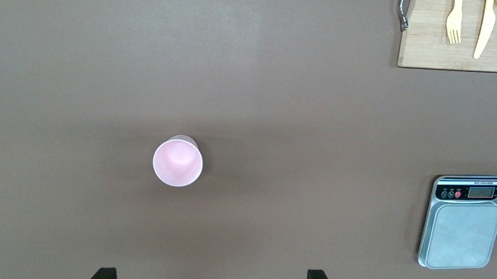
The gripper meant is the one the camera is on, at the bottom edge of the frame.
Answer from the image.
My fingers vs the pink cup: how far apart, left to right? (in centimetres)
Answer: Left: 9.0 cm.
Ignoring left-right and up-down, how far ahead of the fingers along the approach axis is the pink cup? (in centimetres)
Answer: About 40.5 cm.
